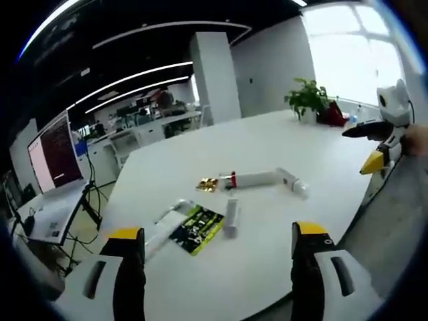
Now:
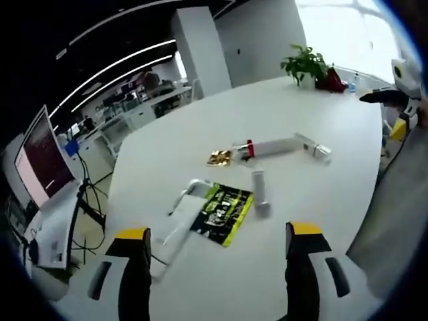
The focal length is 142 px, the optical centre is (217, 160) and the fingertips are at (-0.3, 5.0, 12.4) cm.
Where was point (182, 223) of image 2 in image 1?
[164, 231]
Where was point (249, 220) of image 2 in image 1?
[217, 238]
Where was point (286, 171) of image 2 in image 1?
[261, 202]
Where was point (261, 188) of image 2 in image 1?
[232, 214]
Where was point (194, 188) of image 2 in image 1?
[181, 207]
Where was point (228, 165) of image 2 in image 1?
[213, 191]
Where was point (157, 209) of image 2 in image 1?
[146, 217]
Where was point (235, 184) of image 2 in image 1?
[213, 207]
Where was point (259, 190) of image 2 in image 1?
[230, 215]
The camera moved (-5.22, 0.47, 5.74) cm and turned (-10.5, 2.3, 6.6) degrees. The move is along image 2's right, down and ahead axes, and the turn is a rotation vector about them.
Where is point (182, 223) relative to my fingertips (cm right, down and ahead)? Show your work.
Same point in image 1: (164, 231)
Lens distortion: too large to triangulate
Depth by eye ≈ 25.8 cm
Right of the camera ≈ -6.8 cm
Down from the camera ≈ 12.5 cm
Offset = (right, down, depth) − fingertips = (-6.8, 12.5, 25.8) − (-0.3, 5.0, 12.4) = (-6.5, 7.5, 13.4) cm
Between the fingers? no
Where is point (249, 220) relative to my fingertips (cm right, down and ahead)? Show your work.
Same point in image 1: (217, 238)
Lens distortion: noticeable, but triangulation still works here
With the camera's turn undone = (217, 238) rotated by (10.5, -2.3, -6.6) degrees = (218, 207)
Shift in x = 218 − 249 = -31 px
Pixels from centre = 218 − 217 = 1 px
Depth = (focal length × move right − pixels from centre × move ahead) / shift = (142 × (-5.22) − 1 × 5.74) / (-31) = (-741.24 − 5.74) / (-31) = -746.98 / (-31) = 24.1 cm
Right of the camera ≈ 6.0 cm
Down from the camera ≈ 11.0 cm
Offset = (right, down, depth) − fingertips = (6.0, 11.0, 24.1) − (-0.3, 5.0, 12.4) = (6.3, 6.0, 11.7) cm
Between the fingers? no
